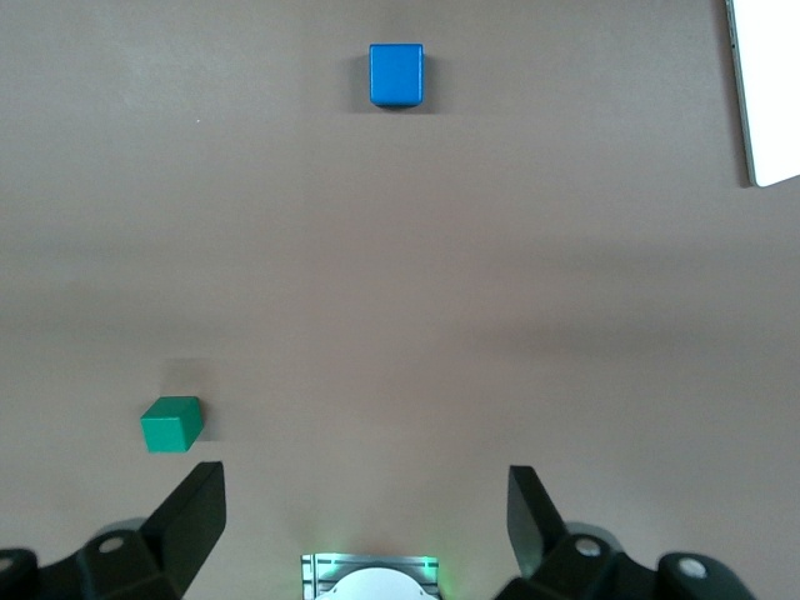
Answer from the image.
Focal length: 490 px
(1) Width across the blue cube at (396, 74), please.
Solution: The span of the blue cube at (396, 74) from edge to edge is 51 mm.
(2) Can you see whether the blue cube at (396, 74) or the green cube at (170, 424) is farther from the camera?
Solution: Between the blue cube at (396, 74) and the green cube at (170, 424), the object deeper in the scene is the green cube.
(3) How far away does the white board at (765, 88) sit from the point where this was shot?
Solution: From the viewpoint of this photo, the white board at (765, 88) is 487 mm away.
